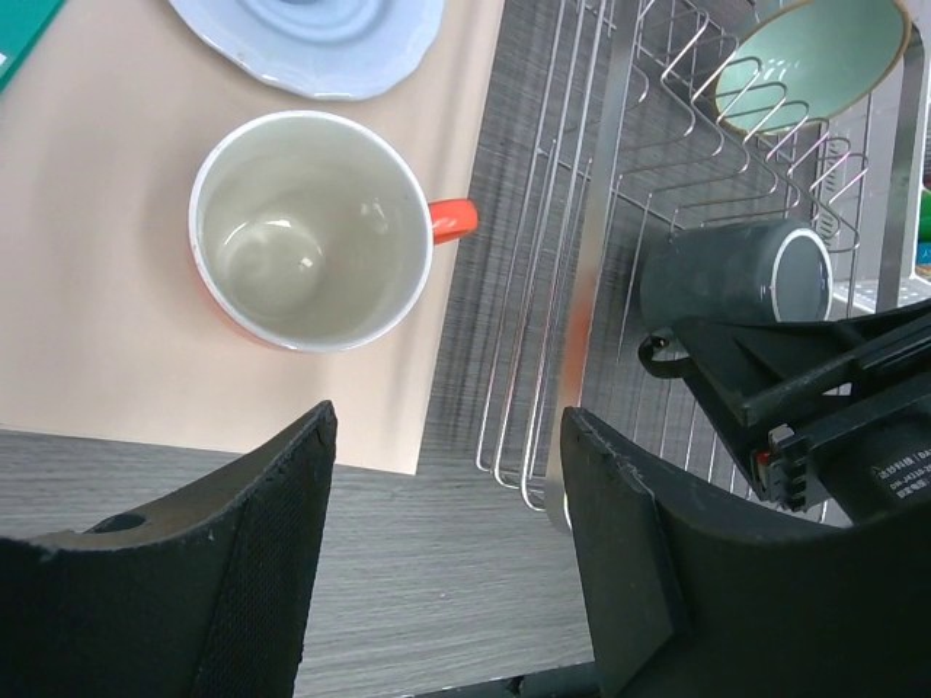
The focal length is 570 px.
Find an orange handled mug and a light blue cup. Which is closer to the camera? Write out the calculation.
Orange handled mug: pixel (314, 229), depth ≈ 28.4 cm
Light blue cup: pixel (829, 50), depth ≈ 40.3 cm
Compare the depths: 28.4 < 40.3
Closer: orange handled mug
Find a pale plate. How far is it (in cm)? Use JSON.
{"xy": [317, 50], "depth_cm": 27.8}
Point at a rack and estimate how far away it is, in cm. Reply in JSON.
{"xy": [634, 163], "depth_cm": 42.9}
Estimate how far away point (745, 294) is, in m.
0.33
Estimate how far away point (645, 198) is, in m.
0.43
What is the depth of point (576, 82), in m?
0.40
